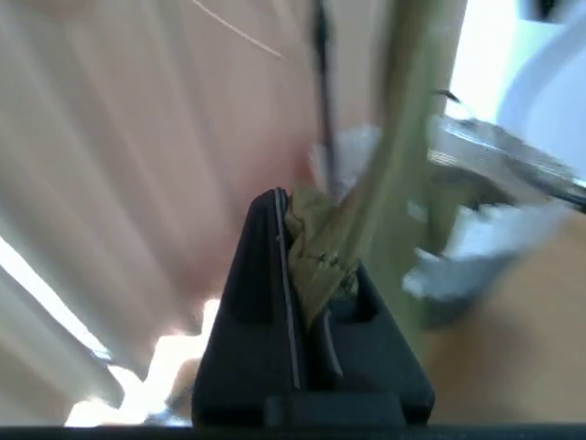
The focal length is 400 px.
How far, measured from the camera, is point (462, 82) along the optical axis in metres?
1.40

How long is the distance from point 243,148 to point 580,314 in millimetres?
947

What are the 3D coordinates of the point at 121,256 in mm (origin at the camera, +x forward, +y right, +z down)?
(800, -355, 73)

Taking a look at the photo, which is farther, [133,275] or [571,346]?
[571,346]

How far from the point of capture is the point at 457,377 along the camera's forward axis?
991mm

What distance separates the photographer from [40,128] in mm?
577

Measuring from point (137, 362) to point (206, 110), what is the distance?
0.66 metres

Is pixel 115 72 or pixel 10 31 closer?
pixel 10 31

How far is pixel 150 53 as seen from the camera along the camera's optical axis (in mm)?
621

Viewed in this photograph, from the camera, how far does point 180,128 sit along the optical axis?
72.5 centimetres

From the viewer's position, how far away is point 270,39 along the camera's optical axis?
0.79m

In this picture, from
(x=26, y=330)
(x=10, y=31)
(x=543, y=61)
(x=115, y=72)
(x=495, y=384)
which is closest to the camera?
(x=10, y=31)

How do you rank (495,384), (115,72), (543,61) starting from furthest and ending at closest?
1. (543,61)
2. (495,384)
3. (115,72)

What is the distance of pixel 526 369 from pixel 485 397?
13.0 cm

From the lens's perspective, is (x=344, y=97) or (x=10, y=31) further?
(x=344, y=97)

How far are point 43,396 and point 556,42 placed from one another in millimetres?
1605

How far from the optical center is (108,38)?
1.926 feet

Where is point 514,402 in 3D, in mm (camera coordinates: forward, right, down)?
(946, 494, 410)

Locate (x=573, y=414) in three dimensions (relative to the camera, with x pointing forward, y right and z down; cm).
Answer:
(92.4, 60.2, 42.2)

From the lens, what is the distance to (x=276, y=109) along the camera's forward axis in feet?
2.94

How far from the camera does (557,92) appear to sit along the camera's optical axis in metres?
1.23

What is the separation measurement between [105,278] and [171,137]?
0.33 meters

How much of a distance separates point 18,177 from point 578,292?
131.8cm
